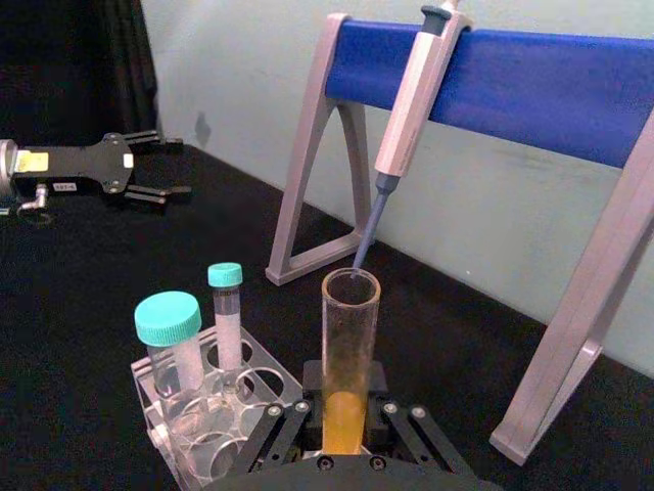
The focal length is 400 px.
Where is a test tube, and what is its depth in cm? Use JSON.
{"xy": [353, 319], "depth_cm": 11.6}
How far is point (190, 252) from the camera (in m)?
0.508
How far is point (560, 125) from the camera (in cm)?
24.7
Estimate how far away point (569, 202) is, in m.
0.370
